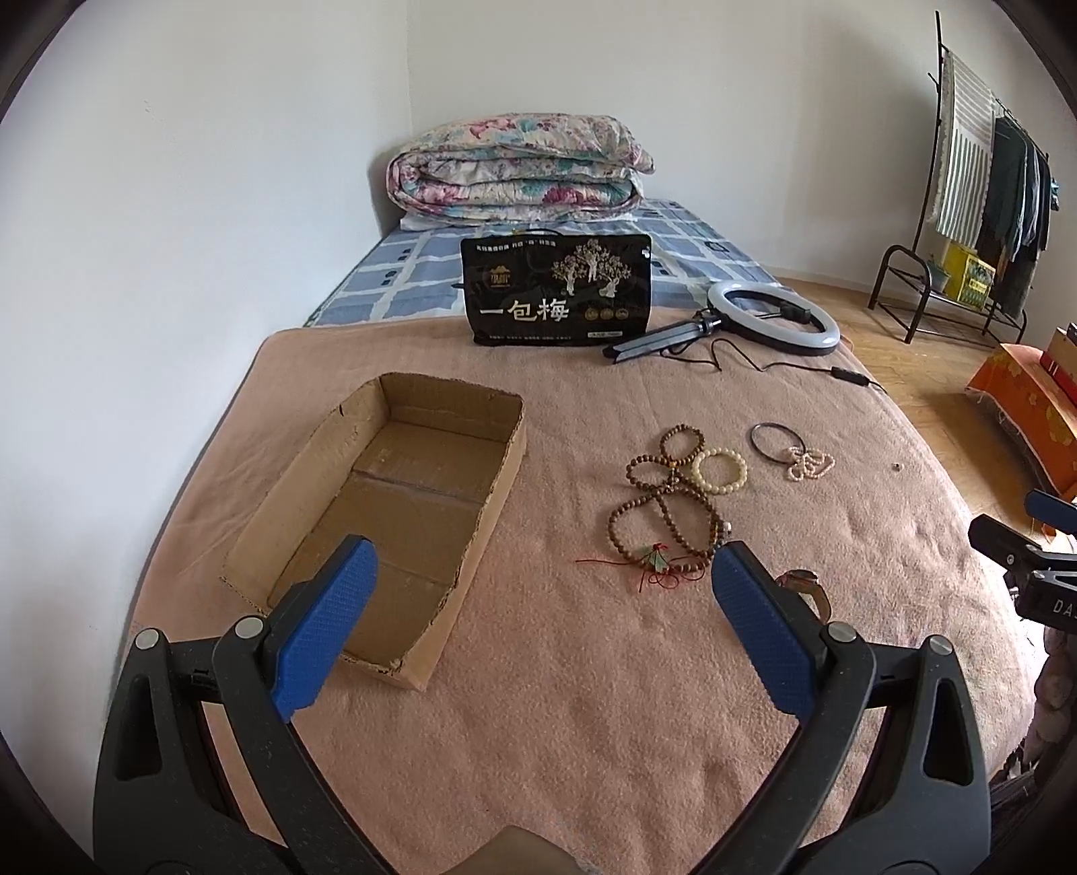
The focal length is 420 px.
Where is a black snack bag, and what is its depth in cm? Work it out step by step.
Position in the image: (554, 289)
Edge pixels: (462, 288), (651, 288)
Size in the image = 651 - 462 = 189 px
Actual size ~ 23.9 cm
Distance = focal length * actual size / size in the image = 420 * 23.9 / 189 = 53.1 cm
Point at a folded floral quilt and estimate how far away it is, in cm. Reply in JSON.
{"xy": [518, 168], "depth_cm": 98.2}
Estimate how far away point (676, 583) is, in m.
0.293
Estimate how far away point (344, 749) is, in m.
0.194
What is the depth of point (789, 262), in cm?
163.3
